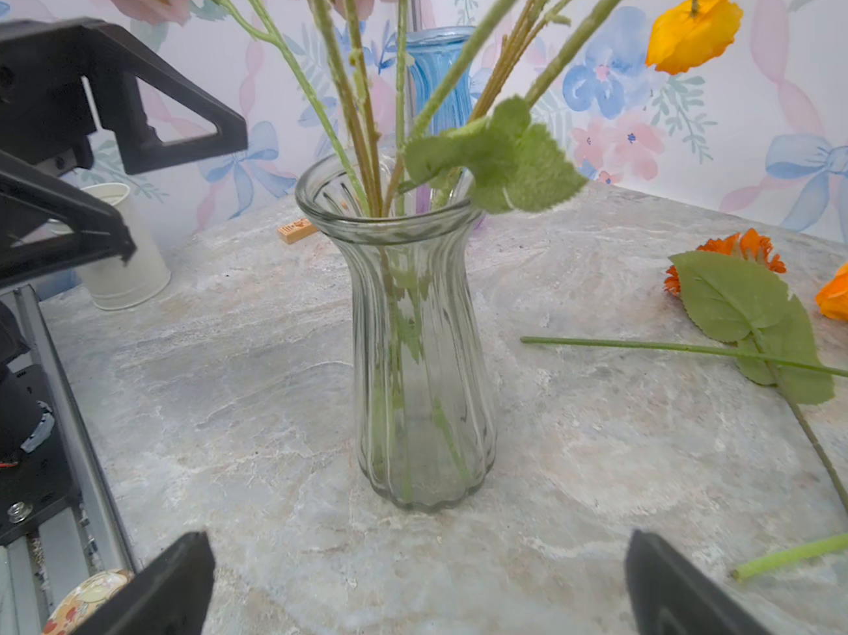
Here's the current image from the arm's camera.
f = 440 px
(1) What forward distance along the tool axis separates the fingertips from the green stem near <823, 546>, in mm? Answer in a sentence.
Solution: The gripper's remaining advance to be level with the green stem near <823, 546> is 120 mm.
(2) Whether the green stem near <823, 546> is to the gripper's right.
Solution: yes
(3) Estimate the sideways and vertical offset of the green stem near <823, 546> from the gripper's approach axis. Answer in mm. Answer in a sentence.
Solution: To line the gripper up with the green stem near <823, 546> in its own frame, it should move 246 mm right and 157 mm down.
